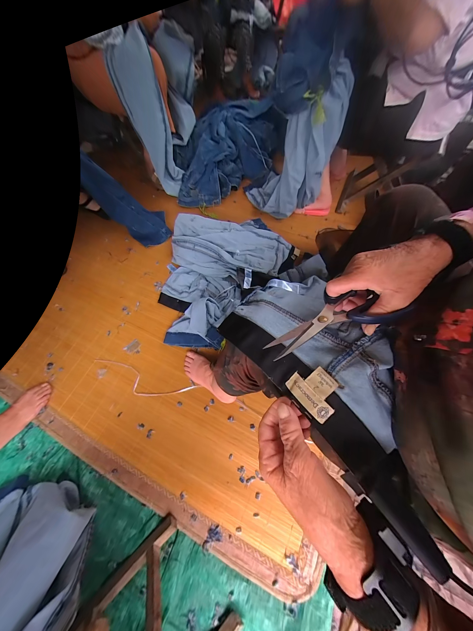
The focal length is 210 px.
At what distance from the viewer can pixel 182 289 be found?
839 millimetres

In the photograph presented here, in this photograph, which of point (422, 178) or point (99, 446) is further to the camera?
point (422, 178)

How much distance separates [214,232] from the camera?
81.7 centimetres

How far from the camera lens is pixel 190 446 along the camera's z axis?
2.024 feet

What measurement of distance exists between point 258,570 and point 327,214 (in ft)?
4.219

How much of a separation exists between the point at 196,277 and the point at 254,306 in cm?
57.5

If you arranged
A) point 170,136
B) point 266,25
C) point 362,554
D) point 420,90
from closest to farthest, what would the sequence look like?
point 362,554
point 420,90
point 170,136
point 266,25

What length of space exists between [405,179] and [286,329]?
4.407ft

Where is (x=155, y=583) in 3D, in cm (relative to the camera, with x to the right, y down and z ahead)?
(-17.8, 58.6, 45.4)

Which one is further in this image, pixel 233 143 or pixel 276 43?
pixel 276 43

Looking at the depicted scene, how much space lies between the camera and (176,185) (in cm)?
115.3

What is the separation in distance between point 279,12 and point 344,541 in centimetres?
273.3

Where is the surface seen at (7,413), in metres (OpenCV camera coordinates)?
(-0.735, 0.313, 0.666)

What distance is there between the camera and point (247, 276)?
75.6cm

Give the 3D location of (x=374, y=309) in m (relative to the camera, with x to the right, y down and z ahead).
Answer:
(0.166, -0.007, 0.249)

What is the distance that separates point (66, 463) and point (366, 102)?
1.474 meters

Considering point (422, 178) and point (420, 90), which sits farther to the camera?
point (422, 178)

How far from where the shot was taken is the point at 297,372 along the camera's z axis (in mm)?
259

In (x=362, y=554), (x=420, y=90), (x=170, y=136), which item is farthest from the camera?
(x=170, y=136)

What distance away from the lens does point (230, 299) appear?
2.540ft

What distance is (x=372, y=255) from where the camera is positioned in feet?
0.854

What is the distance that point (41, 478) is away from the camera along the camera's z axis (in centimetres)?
61.9

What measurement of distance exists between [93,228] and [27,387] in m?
0.768
